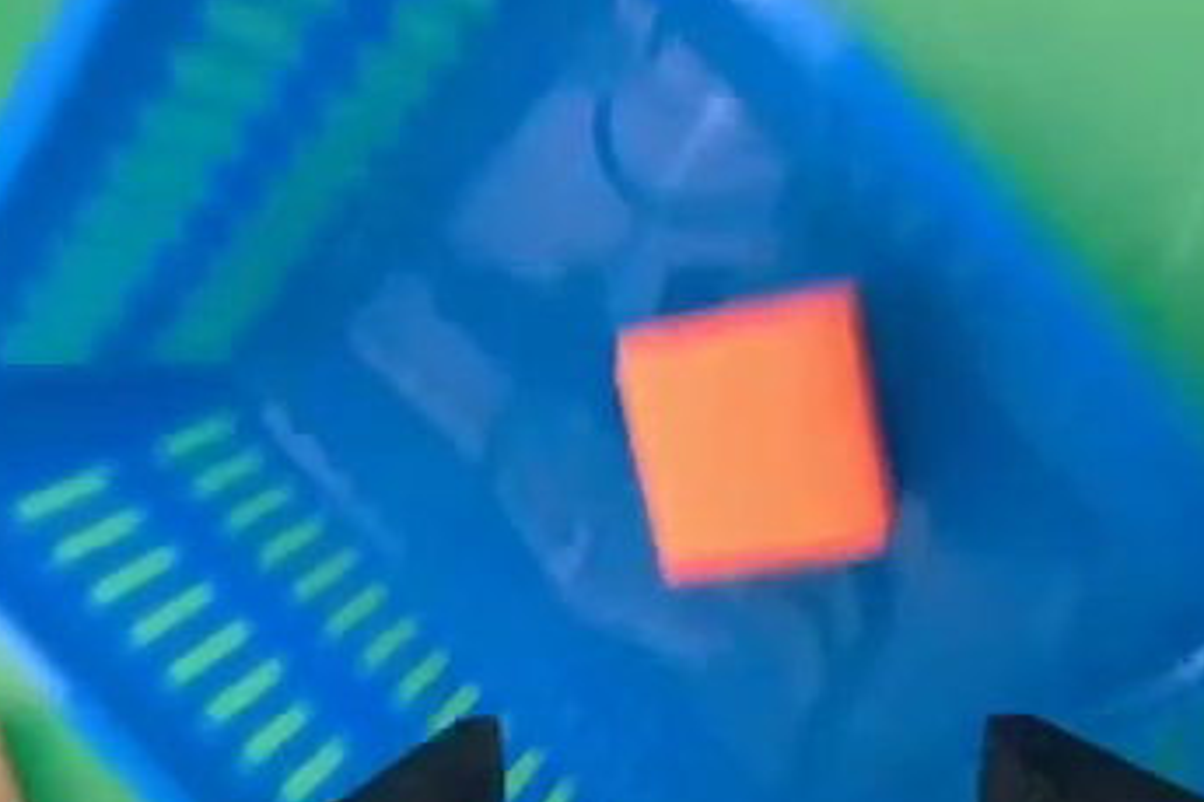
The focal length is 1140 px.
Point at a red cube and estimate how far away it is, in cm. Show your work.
Location: (754, 429)
Edge pixels: (729, 303), (783, 574)
Apparent size = sqrt((783 - 729)^2 + (574 - 303)^2) = 276 px
True size: about 3.5 cm
Depth = focal length * true size / apparent size = 1140 * 3.5 / 276 = 14.5 cm
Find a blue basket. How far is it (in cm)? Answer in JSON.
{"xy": [208, 457], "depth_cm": 17.4}
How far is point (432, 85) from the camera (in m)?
0.156
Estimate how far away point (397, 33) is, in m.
0.145
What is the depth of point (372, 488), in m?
0.181
